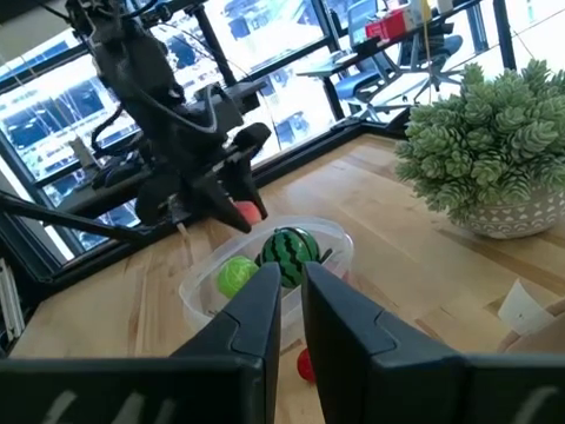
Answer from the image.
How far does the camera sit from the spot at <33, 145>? around 311.9 centimeters
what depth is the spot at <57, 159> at around 319.2 centimeters
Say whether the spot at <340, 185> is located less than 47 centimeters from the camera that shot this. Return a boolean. false
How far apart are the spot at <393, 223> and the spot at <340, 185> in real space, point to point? around 17.8 centimeters
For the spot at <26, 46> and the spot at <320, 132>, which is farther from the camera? the spot at <26, 46>
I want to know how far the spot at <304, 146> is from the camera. around 82.3 centimeters
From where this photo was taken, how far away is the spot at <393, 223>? around 46.6 centimeters
